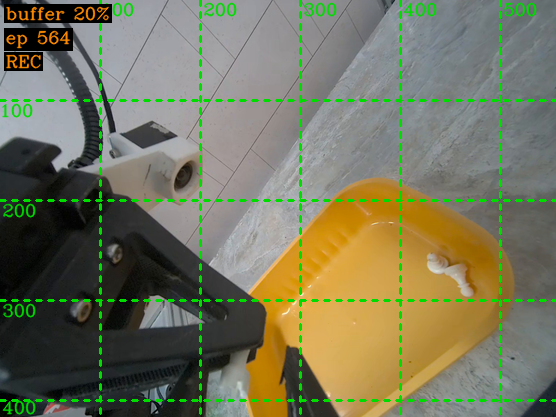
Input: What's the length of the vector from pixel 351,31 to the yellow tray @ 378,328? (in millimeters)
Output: 548 millimeters
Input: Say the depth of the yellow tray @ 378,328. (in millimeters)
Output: 250 millimeters
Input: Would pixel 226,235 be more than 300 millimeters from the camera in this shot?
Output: yes
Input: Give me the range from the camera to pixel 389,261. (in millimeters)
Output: 274 millimeters
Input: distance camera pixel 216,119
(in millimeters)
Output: 491 millimeters
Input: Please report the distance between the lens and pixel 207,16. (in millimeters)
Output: 427 millimeters
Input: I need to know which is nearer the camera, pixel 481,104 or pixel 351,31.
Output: pixel 481,104
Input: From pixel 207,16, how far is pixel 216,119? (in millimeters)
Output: 158 millimeters
